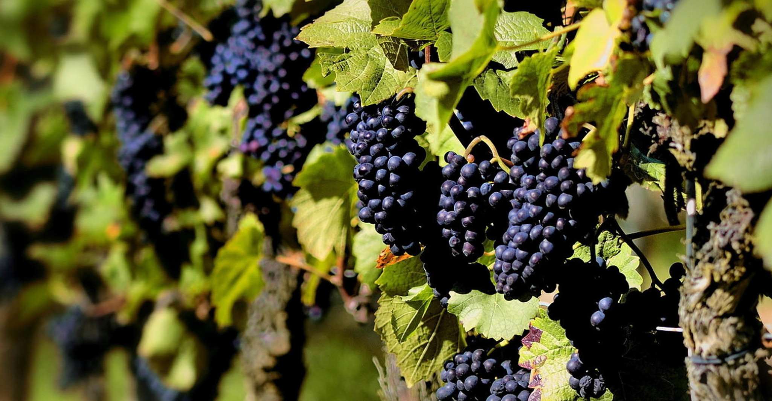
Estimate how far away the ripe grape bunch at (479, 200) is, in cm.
187.4
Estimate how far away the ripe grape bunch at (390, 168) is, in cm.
192.6
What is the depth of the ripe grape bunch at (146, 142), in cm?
350.0
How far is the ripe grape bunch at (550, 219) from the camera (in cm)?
182.9
